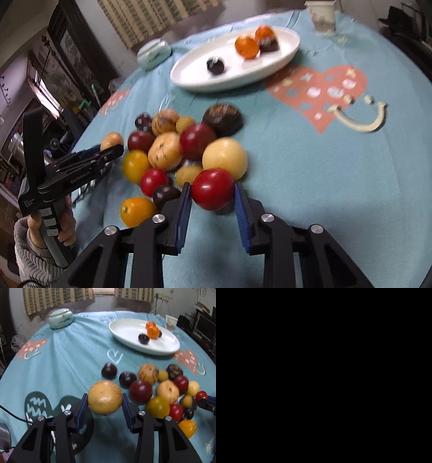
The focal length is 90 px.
(1) how far the large yellow-orange fruit near (x=105, y=397) from the pale green lidded jar near (x=60, y=318)
Report lengths in millimetres. Return JSON.
Solution: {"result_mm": 428}
(2) distance from the paper cup near (x=170, y=322) to the white oval plate near (x=127, y=335)? Report lengths in millimetres. Return JSON.
Solution: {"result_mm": 278}
(3) Depth to the pale green lidded jar near (x=60, y=318), please. Report lengths in millimetres. Return JSON.
Solution: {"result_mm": 332}
